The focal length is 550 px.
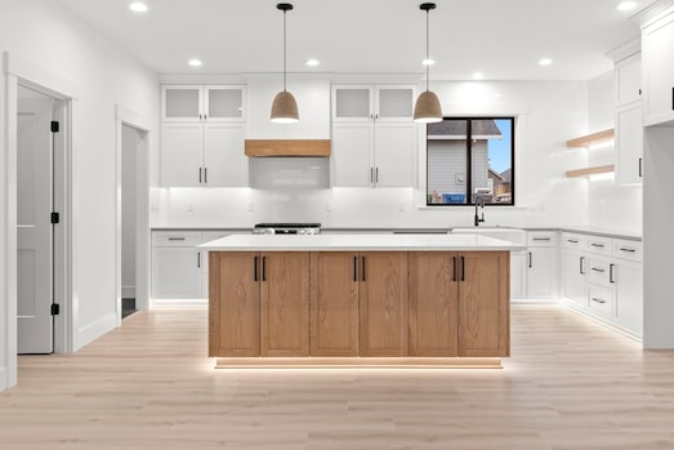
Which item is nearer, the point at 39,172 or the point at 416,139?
the point at 39,172

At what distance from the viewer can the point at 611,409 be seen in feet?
10.6

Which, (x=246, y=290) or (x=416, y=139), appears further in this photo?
(x=416, y=139)

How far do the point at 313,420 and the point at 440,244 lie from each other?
1548mm

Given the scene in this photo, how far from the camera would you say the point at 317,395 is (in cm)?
342

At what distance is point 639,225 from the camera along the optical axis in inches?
225

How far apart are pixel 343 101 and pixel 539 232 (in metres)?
2.74

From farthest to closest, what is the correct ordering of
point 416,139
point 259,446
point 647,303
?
point 416,139 → point 647,303 → point 259,446

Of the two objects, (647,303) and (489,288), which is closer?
(489,288)

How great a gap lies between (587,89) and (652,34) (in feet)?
7.96

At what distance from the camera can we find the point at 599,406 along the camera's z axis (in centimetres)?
326

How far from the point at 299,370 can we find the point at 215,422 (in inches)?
40.2

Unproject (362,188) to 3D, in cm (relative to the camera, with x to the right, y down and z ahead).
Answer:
(32, -45, 690)

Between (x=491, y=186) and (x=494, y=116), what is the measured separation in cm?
87

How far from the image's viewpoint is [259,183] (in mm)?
6848

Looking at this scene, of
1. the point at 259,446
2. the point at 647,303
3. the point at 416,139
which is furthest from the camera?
the point at 416,139

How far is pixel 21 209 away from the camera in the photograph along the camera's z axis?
428 centimetres

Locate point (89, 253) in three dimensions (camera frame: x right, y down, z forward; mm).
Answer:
(-2111, 241, 4645)

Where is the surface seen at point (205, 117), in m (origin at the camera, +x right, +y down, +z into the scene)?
(-1.58, -1.29, 6.54)

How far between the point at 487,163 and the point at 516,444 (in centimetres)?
479

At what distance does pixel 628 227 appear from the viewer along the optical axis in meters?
5.93

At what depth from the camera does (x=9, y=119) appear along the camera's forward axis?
11.3ft

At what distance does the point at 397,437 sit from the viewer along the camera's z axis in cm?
279
